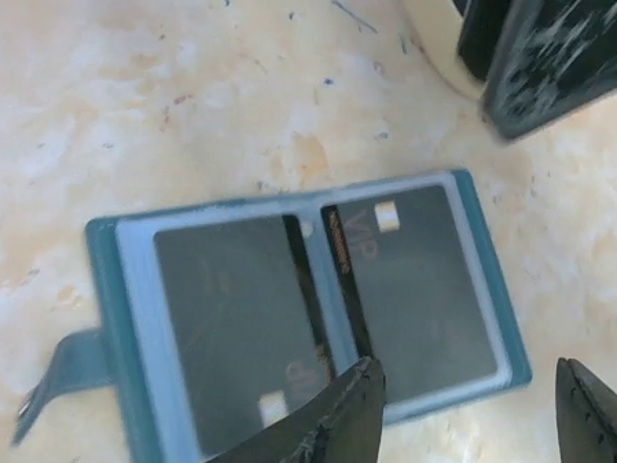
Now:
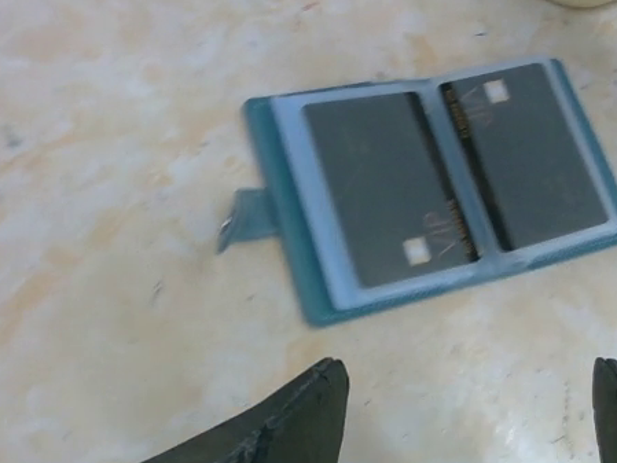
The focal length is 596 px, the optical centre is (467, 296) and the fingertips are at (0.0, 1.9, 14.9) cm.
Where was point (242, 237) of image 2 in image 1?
[68, 388]
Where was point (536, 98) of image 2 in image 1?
[431, 227]
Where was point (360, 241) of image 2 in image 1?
[208, 400]
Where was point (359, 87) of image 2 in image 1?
[228, 206]
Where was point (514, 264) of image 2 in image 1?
[388, 414]
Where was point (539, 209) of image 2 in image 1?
[421, 360]
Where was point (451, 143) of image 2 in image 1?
[328, 279]
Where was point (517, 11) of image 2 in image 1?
[428, 107]
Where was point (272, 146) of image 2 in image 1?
[113, 281]
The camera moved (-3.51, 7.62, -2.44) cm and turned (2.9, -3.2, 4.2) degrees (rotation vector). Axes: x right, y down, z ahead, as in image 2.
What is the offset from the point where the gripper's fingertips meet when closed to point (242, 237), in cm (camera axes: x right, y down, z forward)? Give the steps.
Same point in image 1: (68, 388)
Lens distortion: small
Corrected for the turn = (68, 388) rotated by (-2.9, 3.2, -4.2) degrees = (119, 443)
Shift in y = 443 - 237 = 206 px
Pixels from centre = 443 - 296 = 147 px
Depth = (focal length · move down - pixels from centre · move ahead) / shift = (596 · 7.62 - 147 · (-2.44)) / 206 = (4541.52 - (-358.68)) / 206 = 4900.2 / 206 = 23.8 cm
Right of the camera = (x - centre x) · depth / focal length = (242 - 467) · 23.8 / 596 = -9.0 cm
Down from the camera = (y - centre y) · depth / focal length = (237 - 296) · 23.8 / 596 = -2.4 cm
From the fingertips = (right, down, depth) - fingertips = (-9.0, -2.4, 23.8) - (0.0, 1.9, 14.9) = (-9.0, -4.3, 8.9) cm
Between the fingers? no
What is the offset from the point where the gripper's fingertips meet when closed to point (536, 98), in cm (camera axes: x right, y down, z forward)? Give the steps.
Same point in image 1: (431, 227)
Lens distortion: small
Corrected for the turn = (431, 227) rotated by (-2.9, 3.2, -4.2) degrees = (461, 259)
Shift in y = 259 - 98 = 161 px
Pixels from centre = 259 - 296 = -37 px
Depth = (focal length · move down - pixels from centre · move ahead) / shift = (596 · 7.62 - (-37) · (-2.44)) / 161 = (4541.52 - 90.28) / 161 = 4451.24 / 161 = 27.6 cm
Right of the camera = (x - centre x) · depth / focal length = (536 - 467) · 27.6 / 596 = 3.2 cm
Down from the camera = (y - centre y) · depth / focal length = (98 - 296) · 27.6 / 596 = -9.2 cm
From the fingertips = (right, down, depth) - fingertips = (3.2, -9.2, 27.6) - (0.0, 1.9, 14.9) = (3.2, -11.1, 12.7) cm
Between the fingers? no
